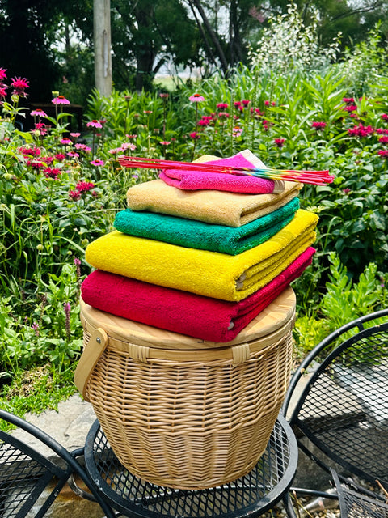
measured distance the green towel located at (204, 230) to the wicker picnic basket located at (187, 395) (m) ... 0.28
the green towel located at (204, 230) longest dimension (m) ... 0.29
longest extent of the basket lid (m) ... 0.35
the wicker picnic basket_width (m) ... 0.35
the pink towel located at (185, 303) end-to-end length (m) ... 0.37
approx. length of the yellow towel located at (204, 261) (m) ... 0.38
